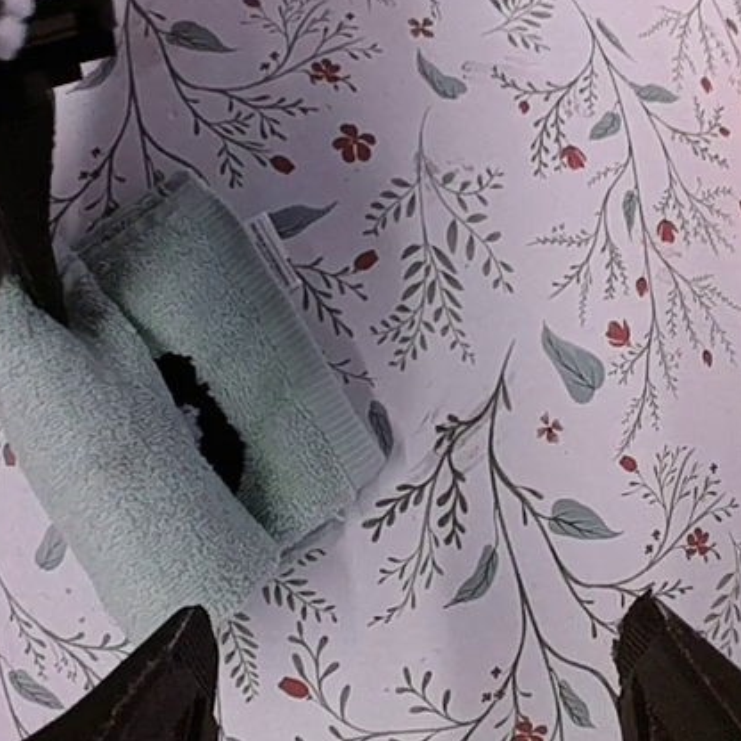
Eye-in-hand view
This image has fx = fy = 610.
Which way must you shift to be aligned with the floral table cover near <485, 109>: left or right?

right

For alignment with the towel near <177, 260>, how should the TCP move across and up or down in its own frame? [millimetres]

left 78 millimetres, then up 26 millimetres

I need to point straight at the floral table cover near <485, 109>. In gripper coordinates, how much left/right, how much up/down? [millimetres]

right 31 millimetres, then up 67 millimetres

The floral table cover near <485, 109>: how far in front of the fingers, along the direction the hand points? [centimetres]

19.7 centimetres

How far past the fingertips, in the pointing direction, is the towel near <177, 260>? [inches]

4.7 inches

